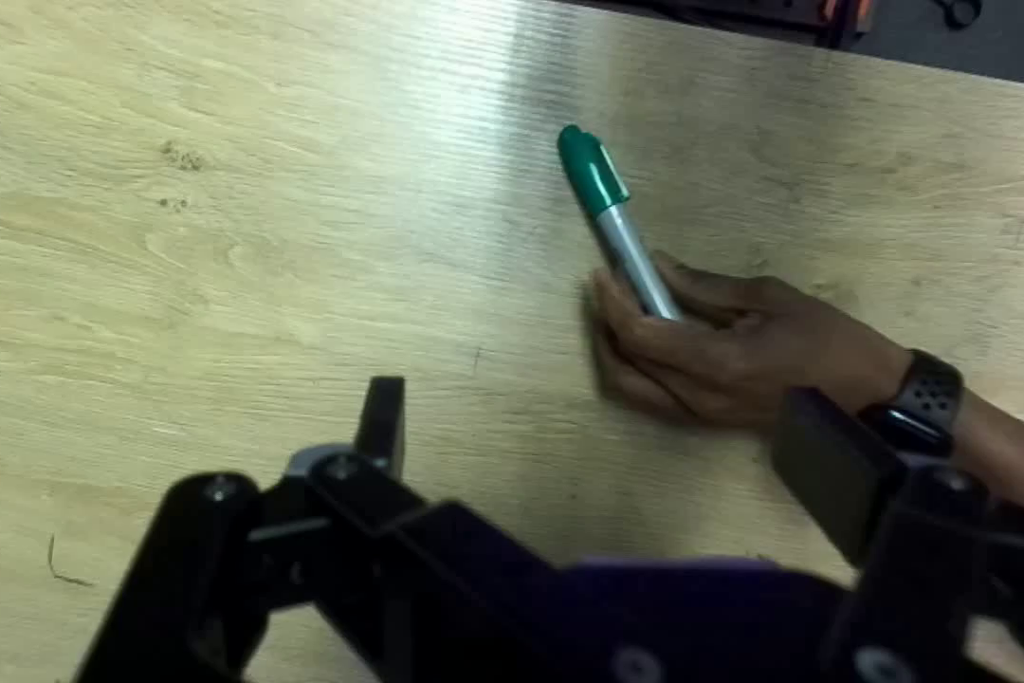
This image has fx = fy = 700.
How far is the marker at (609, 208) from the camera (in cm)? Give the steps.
Real span ≈ 12.0 cm
Opposite edges: (567, 126), (667, 318)
Span in pixels = √((667 − 567)² + (318 − 126)²) = 216 px
Distance = focal length × real span ÷ span in pixels = 700 × 12.0 ÷ 216 = 38.9 cm
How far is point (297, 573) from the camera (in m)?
0.12
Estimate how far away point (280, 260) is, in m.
0.41
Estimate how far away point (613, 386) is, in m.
0.41
